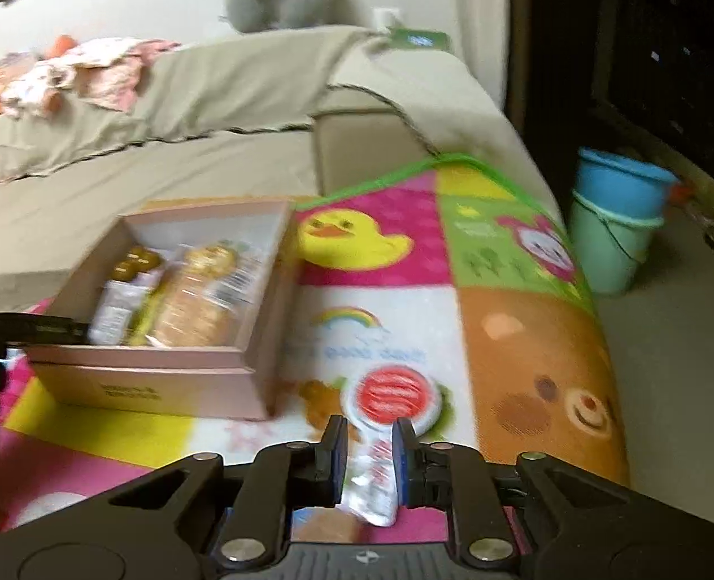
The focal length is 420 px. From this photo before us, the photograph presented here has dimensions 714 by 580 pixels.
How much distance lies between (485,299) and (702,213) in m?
2.202

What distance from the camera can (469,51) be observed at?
0.780 m

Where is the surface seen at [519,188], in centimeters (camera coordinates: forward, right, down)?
(51.4, 21.2, -13.6)

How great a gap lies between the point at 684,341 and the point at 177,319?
1387 millimetres

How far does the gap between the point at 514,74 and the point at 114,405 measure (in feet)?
2.805

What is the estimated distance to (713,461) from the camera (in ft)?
2.317

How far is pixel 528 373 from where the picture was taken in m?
0.292

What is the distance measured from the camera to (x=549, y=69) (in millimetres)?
730

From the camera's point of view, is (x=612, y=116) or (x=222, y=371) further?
(x=612, y=116)

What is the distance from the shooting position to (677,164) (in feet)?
6.528

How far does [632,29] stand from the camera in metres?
2.211

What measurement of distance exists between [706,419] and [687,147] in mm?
2148

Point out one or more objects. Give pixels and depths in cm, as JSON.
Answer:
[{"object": "colourful cartoon play mat", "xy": [520, 352], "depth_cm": 30.9}, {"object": "red label", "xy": [395, 396], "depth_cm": 26.7}]

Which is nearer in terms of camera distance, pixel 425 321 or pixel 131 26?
pixel 425 321

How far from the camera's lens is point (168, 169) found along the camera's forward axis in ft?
2.859

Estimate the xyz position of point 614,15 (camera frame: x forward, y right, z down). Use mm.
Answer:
(2320, 1980, -2223)

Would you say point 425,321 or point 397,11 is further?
point 397,11

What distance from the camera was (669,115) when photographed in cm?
213.9
